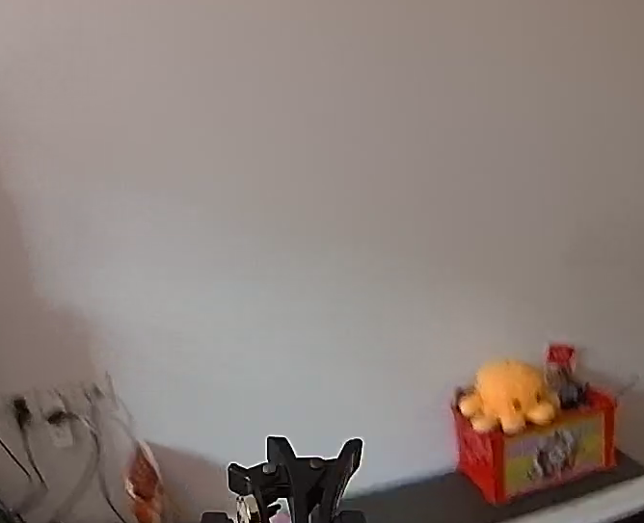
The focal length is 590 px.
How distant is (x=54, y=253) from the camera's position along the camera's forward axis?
1145mm

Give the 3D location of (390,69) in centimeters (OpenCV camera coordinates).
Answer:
(15.3, -42.5, 125.8)

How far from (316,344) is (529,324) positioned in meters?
0.51

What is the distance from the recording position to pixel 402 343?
127.3cm

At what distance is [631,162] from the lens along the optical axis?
1.37 metres

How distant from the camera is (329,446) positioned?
1252 millimetres

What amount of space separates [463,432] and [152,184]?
2.780 feet

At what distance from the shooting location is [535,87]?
131.8 centimetres

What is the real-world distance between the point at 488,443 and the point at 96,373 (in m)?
0.82

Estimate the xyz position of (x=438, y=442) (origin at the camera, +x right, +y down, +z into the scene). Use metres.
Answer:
(0.270, 0.406, 1.296)

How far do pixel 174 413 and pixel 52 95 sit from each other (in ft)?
2.40

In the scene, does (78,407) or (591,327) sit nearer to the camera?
(78,407)

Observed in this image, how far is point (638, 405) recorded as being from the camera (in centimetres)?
139.7

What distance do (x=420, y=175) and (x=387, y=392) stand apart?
1.566ft

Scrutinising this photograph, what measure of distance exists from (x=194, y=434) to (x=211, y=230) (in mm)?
433

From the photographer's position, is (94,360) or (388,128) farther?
(388,128)

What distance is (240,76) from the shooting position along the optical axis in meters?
1.21

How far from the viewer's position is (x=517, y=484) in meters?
1.11

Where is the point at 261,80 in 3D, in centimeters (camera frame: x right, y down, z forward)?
(-12.0, -38.6, 121.2)

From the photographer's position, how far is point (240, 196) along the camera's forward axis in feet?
3.96

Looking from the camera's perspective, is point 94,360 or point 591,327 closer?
point 94,360
